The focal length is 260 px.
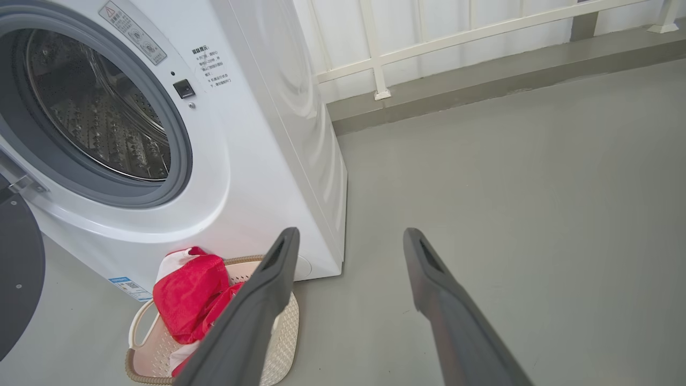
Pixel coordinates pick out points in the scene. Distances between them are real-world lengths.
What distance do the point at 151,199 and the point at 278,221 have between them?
0.808 feet

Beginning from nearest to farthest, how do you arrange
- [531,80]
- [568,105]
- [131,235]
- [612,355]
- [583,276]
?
1. [612,355]
2. [583,276]
3. [131,235]
4. [568,105]
5. [531,80]

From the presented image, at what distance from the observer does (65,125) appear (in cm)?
47.3

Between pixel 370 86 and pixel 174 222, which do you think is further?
pixel 370 86

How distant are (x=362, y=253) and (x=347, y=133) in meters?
0.679

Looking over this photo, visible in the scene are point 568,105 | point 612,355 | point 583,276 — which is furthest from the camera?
point 568,105

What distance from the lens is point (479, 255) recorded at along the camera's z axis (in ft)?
1.756

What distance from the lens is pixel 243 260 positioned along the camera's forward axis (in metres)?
0.544

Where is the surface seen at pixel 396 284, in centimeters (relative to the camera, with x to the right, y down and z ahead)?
(11.4, 19.2, 54.1)

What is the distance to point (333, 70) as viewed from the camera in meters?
1.122

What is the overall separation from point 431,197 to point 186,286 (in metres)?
0.613

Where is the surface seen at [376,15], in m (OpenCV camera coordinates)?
(0.141, -0.708, 1.032)

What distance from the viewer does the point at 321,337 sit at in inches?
19.83

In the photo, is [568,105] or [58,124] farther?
[568,105]

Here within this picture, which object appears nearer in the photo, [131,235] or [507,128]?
[131,235]

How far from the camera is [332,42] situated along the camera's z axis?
3.570 ft

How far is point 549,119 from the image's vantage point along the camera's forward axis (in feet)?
2.669

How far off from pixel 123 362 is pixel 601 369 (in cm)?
93.7

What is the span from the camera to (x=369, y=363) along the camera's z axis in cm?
44.1

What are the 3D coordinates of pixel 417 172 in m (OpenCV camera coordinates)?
(0.238, -0.060, 0.815)

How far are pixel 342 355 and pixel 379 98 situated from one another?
1.001m

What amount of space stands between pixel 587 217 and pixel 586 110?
490mm

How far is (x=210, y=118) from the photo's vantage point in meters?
0.382
